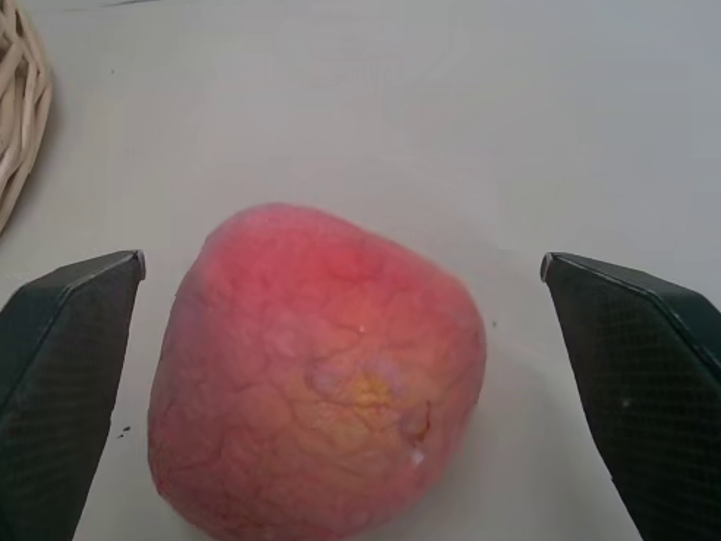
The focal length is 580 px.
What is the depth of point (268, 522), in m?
0.082
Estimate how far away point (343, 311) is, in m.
0.088
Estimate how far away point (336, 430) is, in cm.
8.1
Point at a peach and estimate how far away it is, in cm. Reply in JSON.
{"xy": [318, 380], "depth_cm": 8.2}
